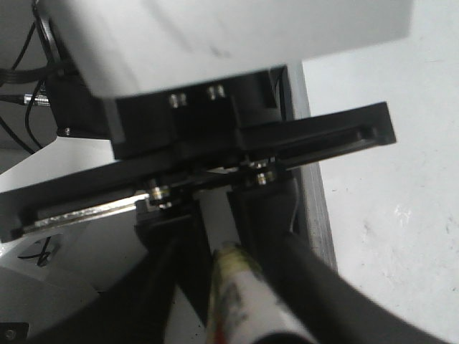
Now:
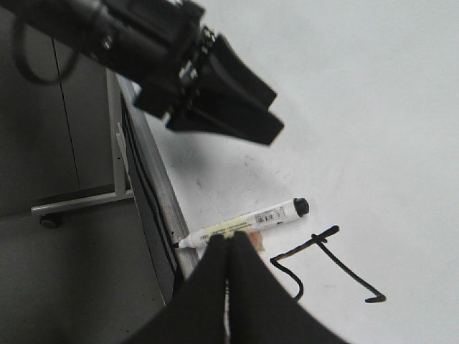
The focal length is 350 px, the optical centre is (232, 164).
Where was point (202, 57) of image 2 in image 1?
moved
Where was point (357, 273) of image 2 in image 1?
out of view
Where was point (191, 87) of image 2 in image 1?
moved
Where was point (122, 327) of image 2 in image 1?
hidden
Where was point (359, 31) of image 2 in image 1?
out of view
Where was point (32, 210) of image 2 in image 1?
hidden
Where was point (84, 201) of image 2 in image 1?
hidden
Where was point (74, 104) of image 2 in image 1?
hidden
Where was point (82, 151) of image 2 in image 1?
hidden
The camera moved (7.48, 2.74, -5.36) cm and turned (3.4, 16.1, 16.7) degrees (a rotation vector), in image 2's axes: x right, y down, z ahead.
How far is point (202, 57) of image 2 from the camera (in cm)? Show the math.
Match in image 1: it moved, so can't triangulate
Estimated depth ≈ 22.1 cm
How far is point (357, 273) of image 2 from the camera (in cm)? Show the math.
Match in image 1: out of view, so can't triangulate
Estimated depth ≈ 25.2 cm
